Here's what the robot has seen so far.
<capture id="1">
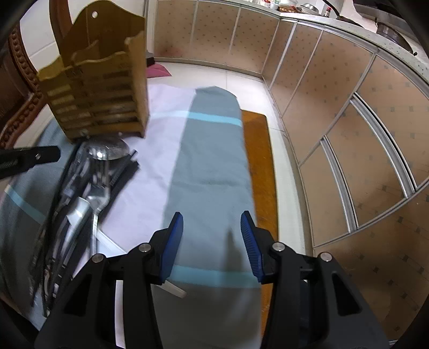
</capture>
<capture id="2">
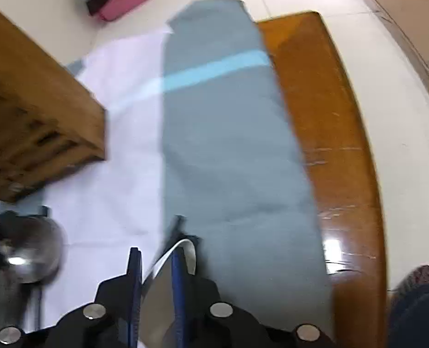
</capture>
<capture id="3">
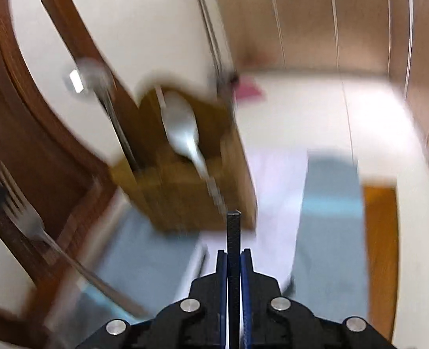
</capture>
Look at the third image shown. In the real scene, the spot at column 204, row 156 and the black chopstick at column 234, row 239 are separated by twenty centimetres, point to point.
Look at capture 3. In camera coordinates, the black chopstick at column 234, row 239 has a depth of eleven centimetres.
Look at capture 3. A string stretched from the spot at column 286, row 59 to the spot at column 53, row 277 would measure one hundred seventy-three centimetres.
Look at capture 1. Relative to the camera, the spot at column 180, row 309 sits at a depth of ten centimetres.
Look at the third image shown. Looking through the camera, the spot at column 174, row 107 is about twenty-six centimetres away.
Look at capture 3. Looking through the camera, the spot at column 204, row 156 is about thirty centimetres away.
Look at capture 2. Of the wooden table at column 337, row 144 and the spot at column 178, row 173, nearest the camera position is the wooden table at column 337, row 144.
